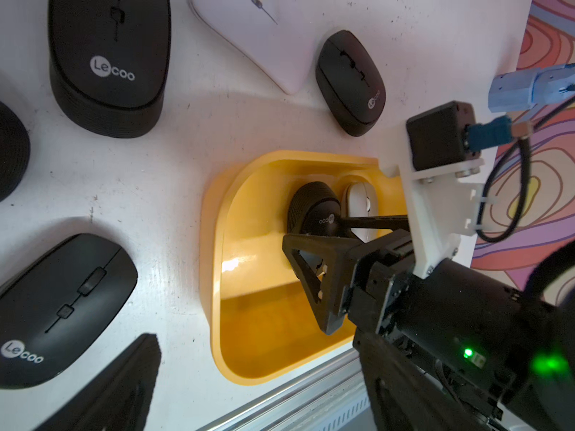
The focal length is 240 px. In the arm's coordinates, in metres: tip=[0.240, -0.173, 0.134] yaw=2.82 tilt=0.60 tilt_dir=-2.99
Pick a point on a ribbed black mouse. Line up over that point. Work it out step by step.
Ribbed black mouse: at (109, 38)
Spot straight below the gripper: (179, 250)
Offset right in the image ≈ -0.036 m
Offset up in the image ≈ 0.127 m
Image right, in the arm's axes = (cos(yaw), sin(yaw)) = (cos(2.82), sin(2.82)) = (-0.949, 0.316)
Image up, in the arm's axes = (-sin(yaw), cos(yaw)) = (-0.316, -0.949)
Move = offset right × image right + offset up × image up = -0.036 × (-0.949, 0.316) + 0.127 × (-0.316, -0.949) = (-0.006, -0.132) m
New position = tip + move = (0.240, -0.173) + (-0.006, -0.132) = (0.234, -0.305) m
Distance to move = √((-0.006)² + (-0.132)²) = 0.132 m
Lined up before the move (within 0.02 m)? 0.132 ≥ 0.02, so no
